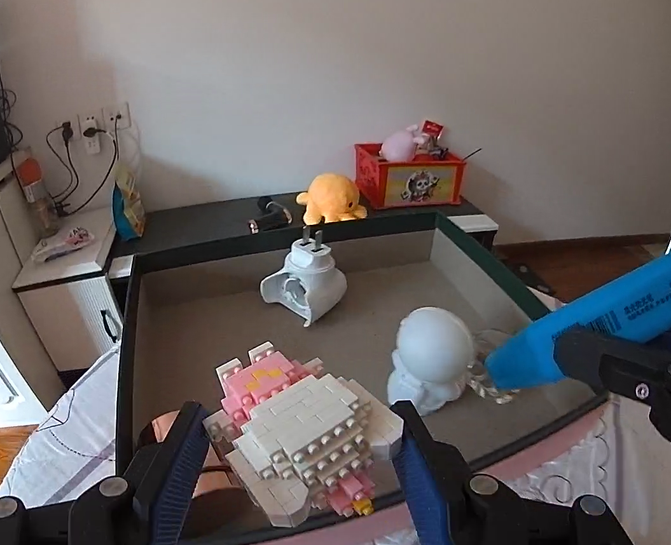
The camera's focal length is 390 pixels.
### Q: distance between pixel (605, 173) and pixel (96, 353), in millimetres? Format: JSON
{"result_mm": 2496}

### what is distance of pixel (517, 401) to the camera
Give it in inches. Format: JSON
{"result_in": 9.7}

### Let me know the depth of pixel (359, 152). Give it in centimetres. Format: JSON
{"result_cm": 130.8}

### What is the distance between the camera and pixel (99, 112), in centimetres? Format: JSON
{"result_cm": 99.1}

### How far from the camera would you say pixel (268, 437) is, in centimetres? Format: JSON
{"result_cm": 8.6}

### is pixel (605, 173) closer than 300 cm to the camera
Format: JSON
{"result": true}

